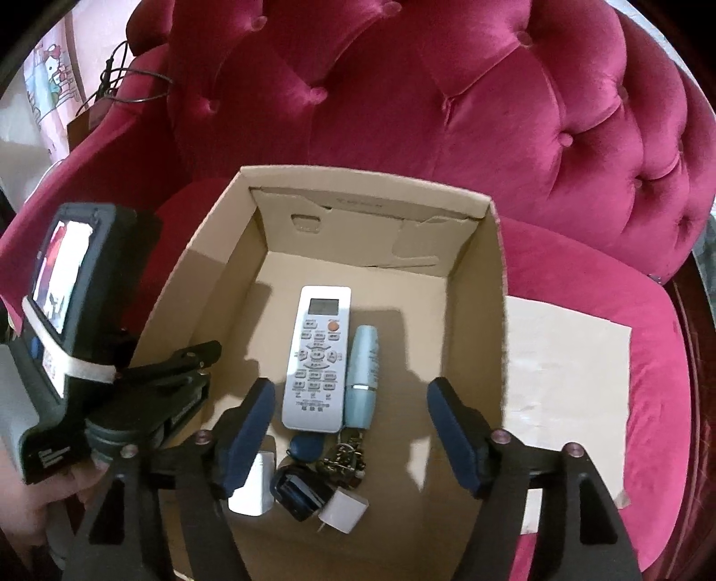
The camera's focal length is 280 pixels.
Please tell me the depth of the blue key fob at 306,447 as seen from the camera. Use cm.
Looks like 19.6 cm.
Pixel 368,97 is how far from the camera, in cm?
28.1 cm, roughly.
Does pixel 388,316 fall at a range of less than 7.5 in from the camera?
no
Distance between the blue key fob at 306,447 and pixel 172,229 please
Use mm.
That's roughly 363 mm.
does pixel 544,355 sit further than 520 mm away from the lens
no
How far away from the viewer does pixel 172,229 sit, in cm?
34.2 cm from the camera.
